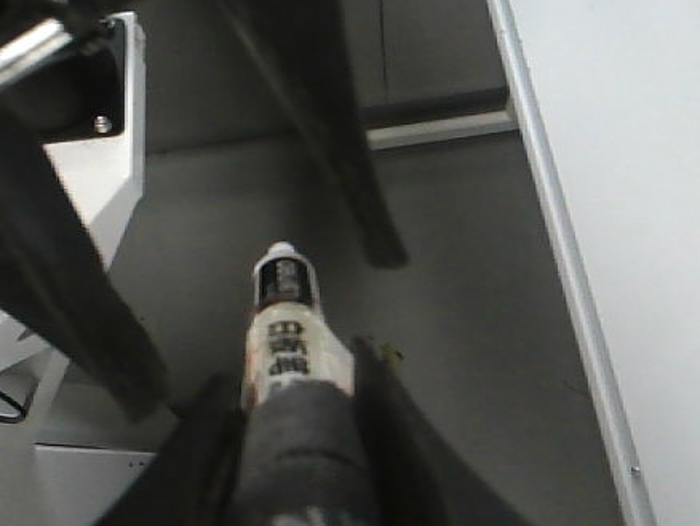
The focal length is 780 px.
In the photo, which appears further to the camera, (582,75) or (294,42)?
(582,75)

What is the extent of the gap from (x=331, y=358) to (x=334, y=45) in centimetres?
7.2

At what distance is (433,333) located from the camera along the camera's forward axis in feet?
3.713

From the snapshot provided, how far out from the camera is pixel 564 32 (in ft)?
1.593

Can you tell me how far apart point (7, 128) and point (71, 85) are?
28.6cm

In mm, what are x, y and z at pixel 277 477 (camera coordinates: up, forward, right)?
(-22, 84, -8)

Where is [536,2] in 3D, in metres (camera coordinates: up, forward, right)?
(0.169, 0.513, 0.120)

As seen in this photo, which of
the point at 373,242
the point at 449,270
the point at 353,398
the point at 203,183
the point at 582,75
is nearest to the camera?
the point at 353,398

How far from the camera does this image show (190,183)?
1.328 metres

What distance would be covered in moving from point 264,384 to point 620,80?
383mm

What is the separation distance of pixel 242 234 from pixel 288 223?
8.0cm

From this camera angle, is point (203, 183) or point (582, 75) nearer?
point (582, 75)

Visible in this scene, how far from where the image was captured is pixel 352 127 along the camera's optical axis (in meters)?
0.173

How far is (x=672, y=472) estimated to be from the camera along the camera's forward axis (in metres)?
0.393

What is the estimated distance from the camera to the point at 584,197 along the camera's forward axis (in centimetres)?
46.1

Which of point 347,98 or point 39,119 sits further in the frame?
point 39,119

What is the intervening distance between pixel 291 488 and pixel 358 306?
1092 mm

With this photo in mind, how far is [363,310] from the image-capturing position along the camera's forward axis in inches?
46.05

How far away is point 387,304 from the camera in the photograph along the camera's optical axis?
1164 millimetres

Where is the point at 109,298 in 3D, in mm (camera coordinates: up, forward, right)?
(-8, 169, -52)

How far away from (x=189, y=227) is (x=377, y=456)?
1.236 metres

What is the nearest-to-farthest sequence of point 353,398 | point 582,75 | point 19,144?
1. point 353,398
2. point 19,144
3. point 582,75

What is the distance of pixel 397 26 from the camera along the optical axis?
103.1cm
